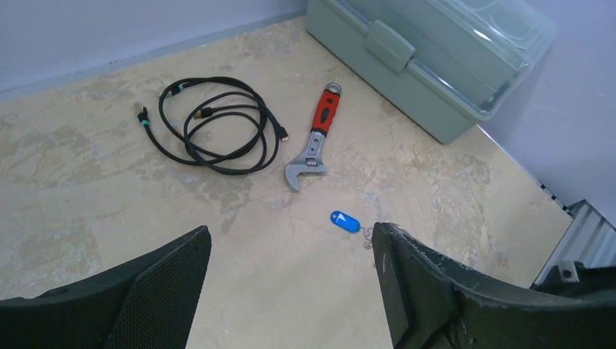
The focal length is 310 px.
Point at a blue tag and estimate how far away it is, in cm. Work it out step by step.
Position in the image: (343, 219)
Edge pixels: (331, 214), (359, 228)
Size in the image = sqrt((359 - 331)^2 + (228 - 214)^2) = 31 px
Actual size ≈ 4.8 cm
Distance = focal length * actual size / size in the image = 310 * 4.8 / 31 = 48.0 cm
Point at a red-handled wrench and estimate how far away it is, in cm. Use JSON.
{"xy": [306, 163], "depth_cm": 50.8}
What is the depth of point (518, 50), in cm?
46.3
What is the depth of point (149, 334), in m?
0.085
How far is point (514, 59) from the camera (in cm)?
46.0
